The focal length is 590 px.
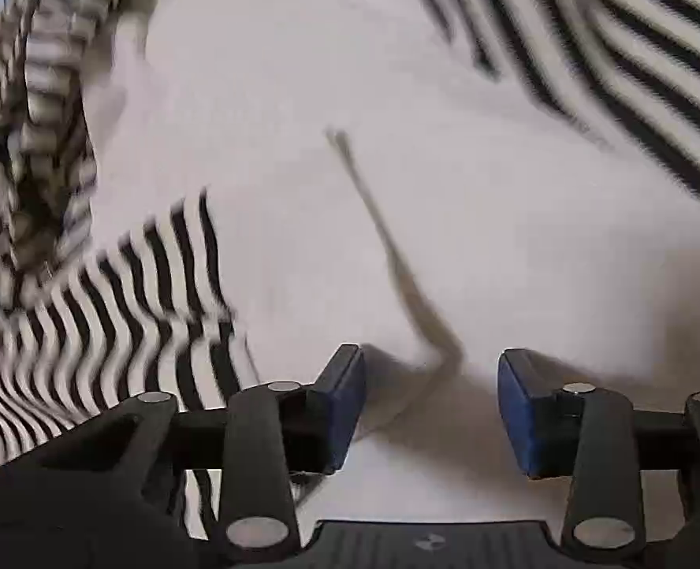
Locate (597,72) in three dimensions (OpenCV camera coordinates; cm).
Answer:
(7.7, -6.6, 16.4)

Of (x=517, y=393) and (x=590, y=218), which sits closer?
(x=517, y=393)

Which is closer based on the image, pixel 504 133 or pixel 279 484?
pixel 279 484

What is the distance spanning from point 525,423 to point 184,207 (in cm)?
17.5

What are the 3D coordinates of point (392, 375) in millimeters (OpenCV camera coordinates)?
(12, 27, 175)

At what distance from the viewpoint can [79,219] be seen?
0.282 m

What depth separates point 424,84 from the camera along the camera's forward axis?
0.640ft

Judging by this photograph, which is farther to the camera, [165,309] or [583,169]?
[165,309]

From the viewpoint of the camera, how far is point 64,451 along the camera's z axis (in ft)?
0.256

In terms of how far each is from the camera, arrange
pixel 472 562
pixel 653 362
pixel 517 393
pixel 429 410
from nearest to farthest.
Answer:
1. pixel 472 562
2. pixel 517 393
3. pixel 653 362
4. pixel 429 410

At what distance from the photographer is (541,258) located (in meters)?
0.163

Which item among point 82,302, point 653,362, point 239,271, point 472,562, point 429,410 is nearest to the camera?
point 472,562

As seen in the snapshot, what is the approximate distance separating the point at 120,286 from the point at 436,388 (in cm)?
15.2

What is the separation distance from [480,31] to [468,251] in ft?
0.245

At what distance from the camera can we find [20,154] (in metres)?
0.275

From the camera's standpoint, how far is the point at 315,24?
227 millimetres

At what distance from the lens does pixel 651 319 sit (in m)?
0.144

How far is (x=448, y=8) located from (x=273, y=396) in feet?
0.500

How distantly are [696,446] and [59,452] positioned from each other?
93mm

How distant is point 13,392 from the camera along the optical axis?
28.4 centimetres

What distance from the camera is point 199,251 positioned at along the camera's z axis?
224 mm

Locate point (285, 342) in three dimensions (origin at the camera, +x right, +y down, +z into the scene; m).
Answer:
(-0.022, 0.020, 0.197)

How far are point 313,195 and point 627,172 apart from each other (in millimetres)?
105
